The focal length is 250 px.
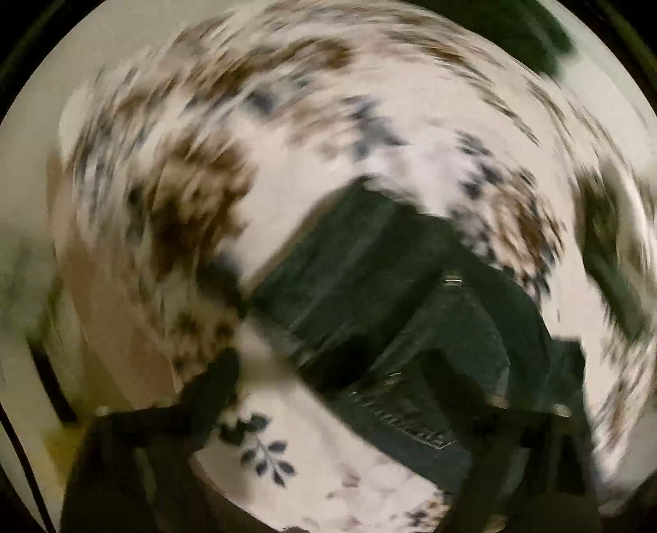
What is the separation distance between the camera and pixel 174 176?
227 mm

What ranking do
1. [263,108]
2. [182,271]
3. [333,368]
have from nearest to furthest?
[333,368] → [182,271] → [263,108]

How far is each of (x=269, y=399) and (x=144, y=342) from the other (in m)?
0.14

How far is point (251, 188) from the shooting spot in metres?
0.23

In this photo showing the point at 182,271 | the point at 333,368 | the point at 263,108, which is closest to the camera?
the point at 333,368

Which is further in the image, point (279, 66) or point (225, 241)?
point (279, 66)

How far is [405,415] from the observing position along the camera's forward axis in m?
0.17

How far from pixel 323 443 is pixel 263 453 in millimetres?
58

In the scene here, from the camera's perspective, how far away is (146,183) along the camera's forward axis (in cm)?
22.7

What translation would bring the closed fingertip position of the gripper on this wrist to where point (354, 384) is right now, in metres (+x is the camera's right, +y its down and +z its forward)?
(0.019, 0.042, 0.038)

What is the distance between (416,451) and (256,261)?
0.712ft

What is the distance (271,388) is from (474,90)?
576 mm

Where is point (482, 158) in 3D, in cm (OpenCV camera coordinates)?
(20.8, -16.1, 26.7)

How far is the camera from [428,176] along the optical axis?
0.25 m

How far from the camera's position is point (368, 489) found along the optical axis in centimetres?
19.2

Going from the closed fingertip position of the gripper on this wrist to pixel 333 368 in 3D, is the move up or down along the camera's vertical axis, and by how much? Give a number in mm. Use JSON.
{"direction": "down", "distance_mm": 30}

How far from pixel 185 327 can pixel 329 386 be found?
138 millimetres

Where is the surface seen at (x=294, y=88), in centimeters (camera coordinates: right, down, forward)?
(-4.6, -25.6, 26.9)

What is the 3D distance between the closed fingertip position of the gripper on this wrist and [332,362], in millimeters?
47

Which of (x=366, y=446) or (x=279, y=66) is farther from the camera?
(x=279, y=66)

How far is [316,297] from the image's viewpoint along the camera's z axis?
17.6cm

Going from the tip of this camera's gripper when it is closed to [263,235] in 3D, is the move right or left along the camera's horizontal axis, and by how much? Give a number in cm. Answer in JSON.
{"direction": "left", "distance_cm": 5.8}

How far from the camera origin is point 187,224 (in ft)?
0.72

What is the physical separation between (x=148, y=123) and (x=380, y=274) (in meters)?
0.40

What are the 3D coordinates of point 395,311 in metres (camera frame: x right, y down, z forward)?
(0.047, 0.024, 0.174)

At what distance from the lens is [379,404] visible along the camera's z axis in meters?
0.17
